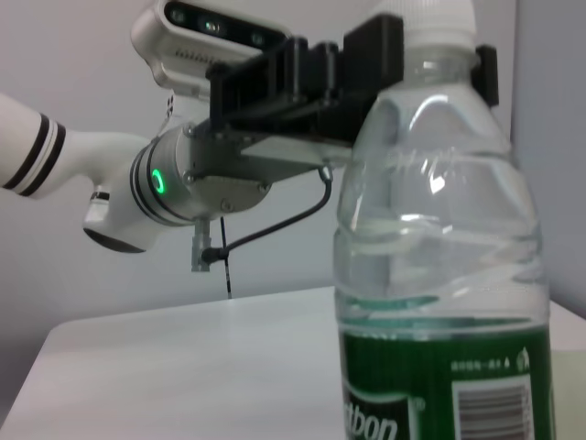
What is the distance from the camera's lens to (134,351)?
58.8 centimetres

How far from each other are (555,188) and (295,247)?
32.9cm

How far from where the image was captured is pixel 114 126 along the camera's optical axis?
0.646 metres

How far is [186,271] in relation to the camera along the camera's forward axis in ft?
2.317

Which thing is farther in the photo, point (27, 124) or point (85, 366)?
point (85, 366)

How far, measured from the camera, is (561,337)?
576 mm

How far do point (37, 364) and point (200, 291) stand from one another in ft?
0.680

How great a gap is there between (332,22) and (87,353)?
46.5 centimetres

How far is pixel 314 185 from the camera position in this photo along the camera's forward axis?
2.348ft

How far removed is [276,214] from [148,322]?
0.205m

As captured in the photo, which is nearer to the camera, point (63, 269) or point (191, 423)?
point (191, 423)

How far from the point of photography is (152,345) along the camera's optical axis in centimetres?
60.1

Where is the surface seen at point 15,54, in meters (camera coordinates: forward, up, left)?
(0.605, 0.181, 0.307)

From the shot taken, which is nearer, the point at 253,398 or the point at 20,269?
the point at 253,398

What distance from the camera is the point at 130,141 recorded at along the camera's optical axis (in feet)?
1.288

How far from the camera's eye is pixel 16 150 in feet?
1.160

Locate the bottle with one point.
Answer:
(439,276)

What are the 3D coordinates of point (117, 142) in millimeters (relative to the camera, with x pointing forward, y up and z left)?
(386, 55, 126)
